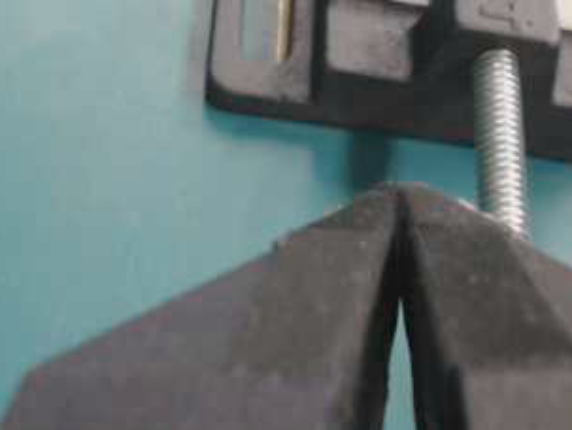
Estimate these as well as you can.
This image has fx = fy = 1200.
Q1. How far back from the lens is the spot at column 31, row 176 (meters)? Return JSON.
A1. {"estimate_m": 0.349}

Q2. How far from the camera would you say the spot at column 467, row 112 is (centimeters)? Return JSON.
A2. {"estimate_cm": 37.2}

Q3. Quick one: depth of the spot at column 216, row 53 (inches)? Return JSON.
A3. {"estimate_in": 14.8}

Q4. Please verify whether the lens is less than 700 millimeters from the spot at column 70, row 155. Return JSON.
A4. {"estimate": true}

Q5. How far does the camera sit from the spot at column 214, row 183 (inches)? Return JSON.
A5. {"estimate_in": 14.1}

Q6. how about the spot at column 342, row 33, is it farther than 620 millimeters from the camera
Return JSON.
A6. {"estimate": false}

